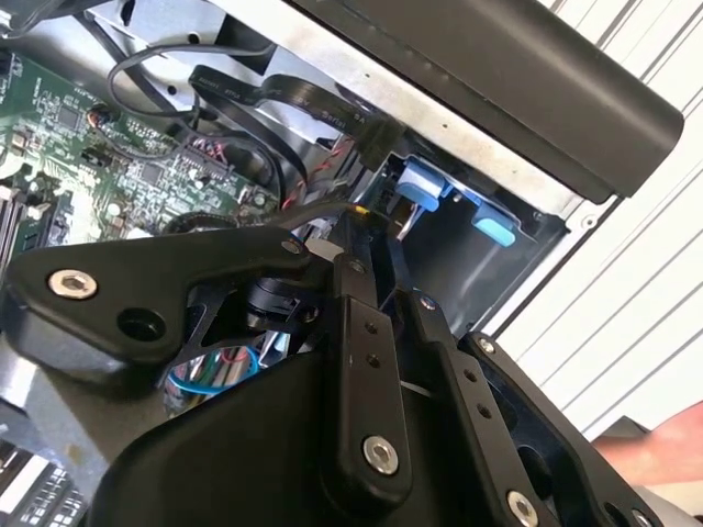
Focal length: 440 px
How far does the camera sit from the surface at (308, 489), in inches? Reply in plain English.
The estimated depth of the surface at (308, 489) from the camera is 2.5 inches.
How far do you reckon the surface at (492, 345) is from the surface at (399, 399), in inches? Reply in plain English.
The Euclidean distance from the surface at (492, 345) to the surface at (399, 399) measures 2.1 inches.
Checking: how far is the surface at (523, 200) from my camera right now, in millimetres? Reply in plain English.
Relative to the camera, the surface at (523, 200) sits at a depth of 145 millimetres.
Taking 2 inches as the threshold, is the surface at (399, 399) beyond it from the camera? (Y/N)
Y
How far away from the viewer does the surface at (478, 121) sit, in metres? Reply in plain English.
The camera sees the surface at (478, 121) at a depth of 0.134 metres.
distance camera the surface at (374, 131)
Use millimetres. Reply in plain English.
The surface at (374, 131) lies at roughly 111 millimetres from the camera.
